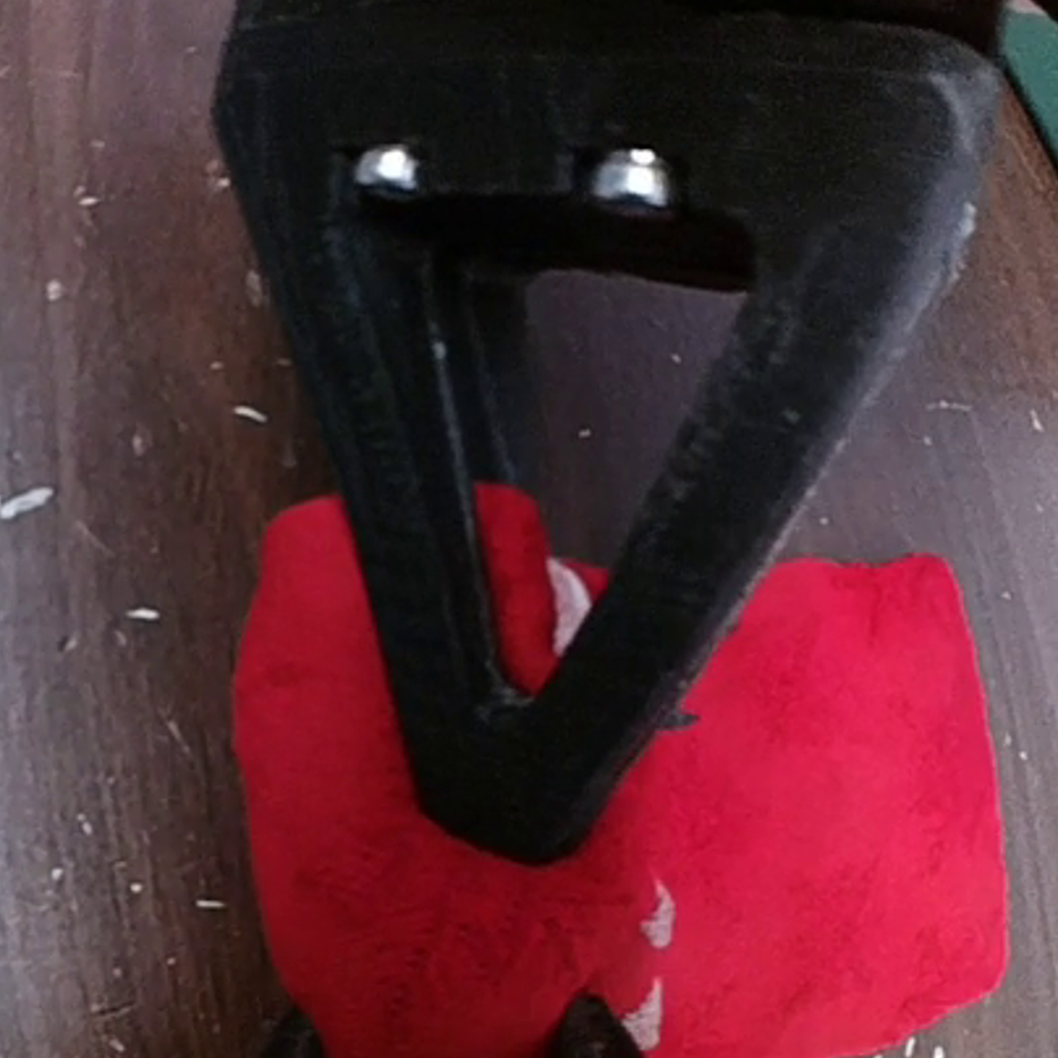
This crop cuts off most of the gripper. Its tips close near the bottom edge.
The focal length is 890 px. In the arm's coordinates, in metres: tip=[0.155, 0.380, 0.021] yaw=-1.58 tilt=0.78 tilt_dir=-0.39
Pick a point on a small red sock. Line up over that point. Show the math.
Small red sock: at (781, 896)
Going straight down, the gripper lands at: (445, 1041)
Offset right in the image ≈ 0.055 m
Offset up in the image ≈ 0.013 m
Image right, in the arm's axes = (cos(yaw), sin(yaw)) = (cos(-1.58), sin(-1.58)) = (-0.009, -1.000)
Image up, in the arm's axes = (-sin(yaw), cos(yaw)) = (1.000, -0.009)
Move = offset right × image right + offset up × image up = 0.055 × (-0.009, -1.000) + 0.013 × (1.000, -0.009) = (0.013, -0.055) m
Target = tip + move = (0.155, 0.380) + (0.013, -0.055) = (0.168, 0.325) m
Length of the move = √(0.013² + (-0.055)²) = 0.057 m
Lined up before moving (within 0.02 m)? 0.057 ≥ 0.02, so no
